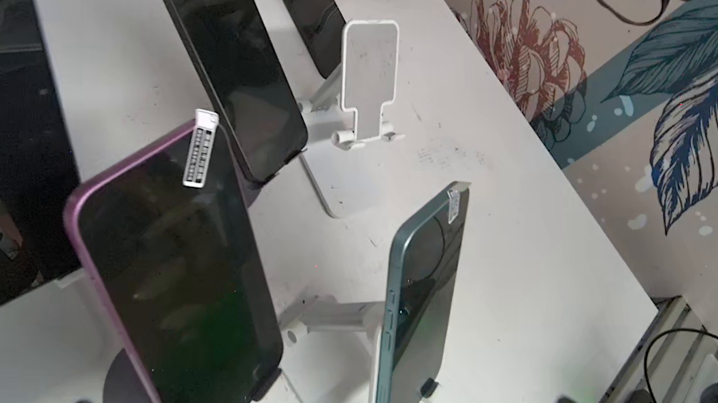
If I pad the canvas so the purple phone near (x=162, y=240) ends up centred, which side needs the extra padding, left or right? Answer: left
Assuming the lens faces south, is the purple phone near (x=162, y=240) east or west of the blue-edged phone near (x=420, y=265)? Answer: east
